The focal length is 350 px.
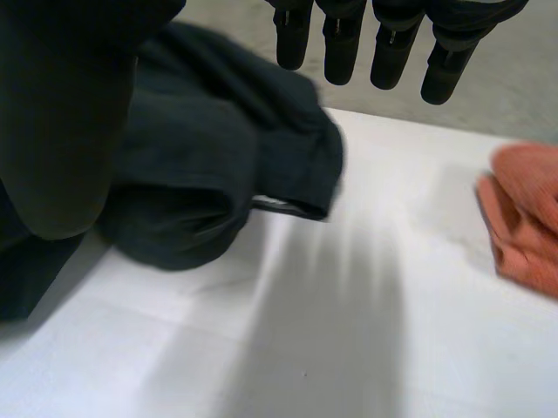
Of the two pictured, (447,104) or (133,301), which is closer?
(133,301)

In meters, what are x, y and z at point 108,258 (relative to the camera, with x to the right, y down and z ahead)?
(-0.116, 0.036, 0.237)

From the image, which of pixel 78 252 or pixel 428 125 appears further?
pixel 428 125

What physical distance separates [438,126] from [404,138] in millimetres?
128

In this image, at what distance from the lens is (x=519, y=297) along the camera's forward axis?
24.6 centimetres

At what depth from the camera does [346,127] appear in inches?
21.73

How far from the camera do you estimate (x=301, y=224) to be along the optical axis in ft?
0.981

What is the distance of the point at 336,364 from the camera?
190 millimetres

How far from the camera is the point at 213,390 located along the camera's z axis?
0.172m

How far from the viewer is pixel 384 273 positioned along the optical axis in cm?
25.7

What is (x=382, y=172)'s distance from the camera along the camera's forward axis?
1.335 ft

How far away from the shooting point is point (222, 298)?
0.221 metres

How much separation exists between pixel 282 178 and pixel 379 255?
0.109m

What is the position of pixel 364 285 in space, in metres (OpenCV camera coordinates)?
(0.063, 0.056, 0.244)

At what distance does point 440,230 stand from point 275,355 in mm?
203

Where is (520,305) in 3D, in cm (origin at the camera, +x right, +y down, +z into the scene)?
(17.3, 7.0, 24.0)

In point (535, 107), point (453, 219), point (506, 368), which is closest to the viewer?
point (506, 368)

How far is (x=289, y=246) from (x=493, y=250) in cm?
17.6

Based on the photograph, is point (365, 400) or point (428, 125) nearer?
point (365, 400)

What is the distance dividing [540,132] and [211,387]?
2.177 feet

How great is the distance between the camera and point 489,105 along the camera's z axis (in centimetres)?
57.8

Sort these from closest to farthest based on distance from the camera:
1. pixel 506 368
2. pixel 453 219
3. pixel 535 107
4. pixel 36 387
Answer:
pixel 36 387 < pixel 506 368 < pixel 453 219 < pixel 535 107

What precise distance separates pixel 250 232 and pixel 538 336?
0.208m
